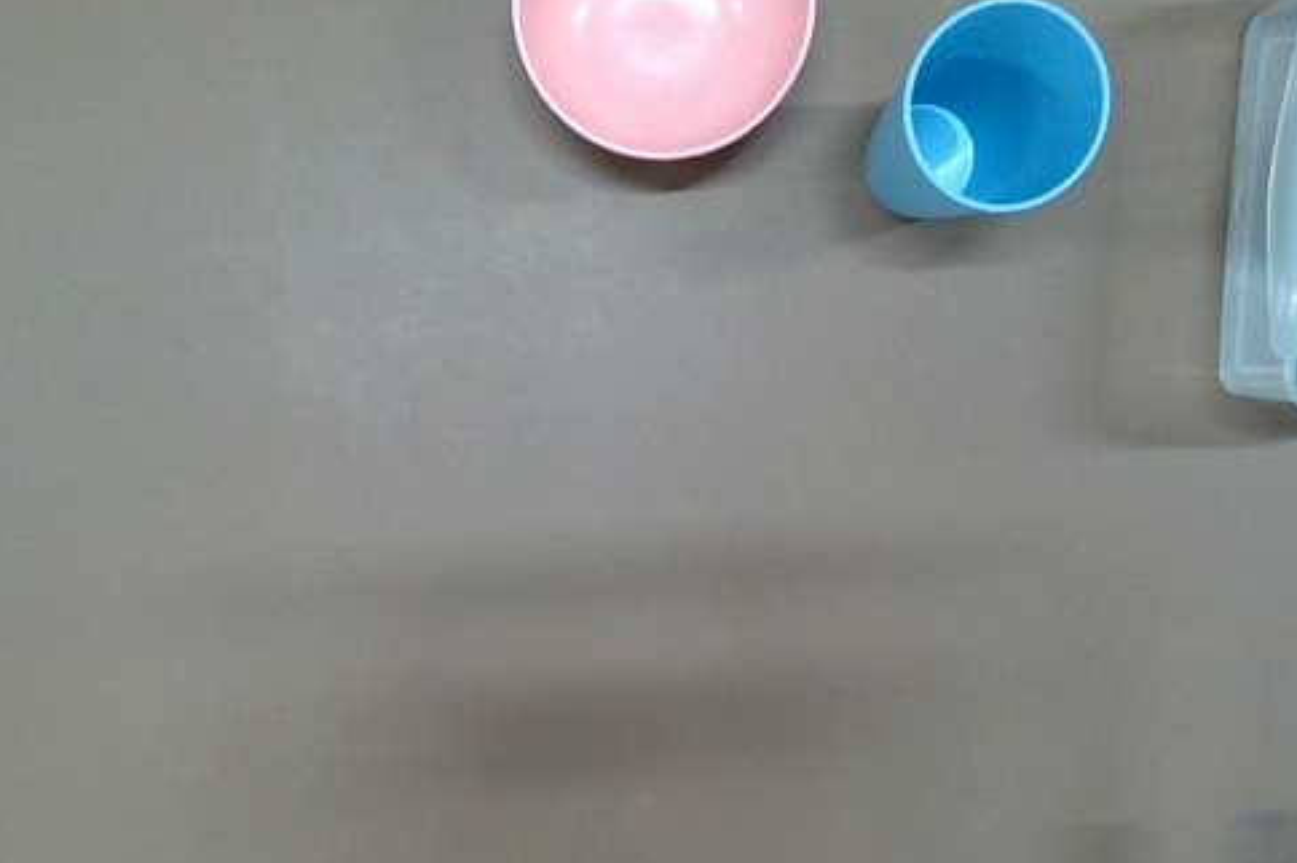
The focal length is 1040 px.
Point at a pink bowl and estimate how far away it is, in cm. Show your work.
Location: (665, 1)
Edge pixels: (515, 24), (813, 24)
Size in pixels = 813 - 515 = 298 px
Real size: about 13.4 cm
Depth = focal length * real size / size in pixels = 1040 * 13.4 / 298 = 46.8 cm
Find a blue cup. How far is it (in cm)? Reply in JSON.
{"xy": [992, 127], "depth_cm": 49.1}
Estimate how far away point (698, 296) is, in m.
0.530
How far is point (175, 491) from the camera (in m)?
0.547
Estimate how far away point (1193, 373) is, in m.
0.532
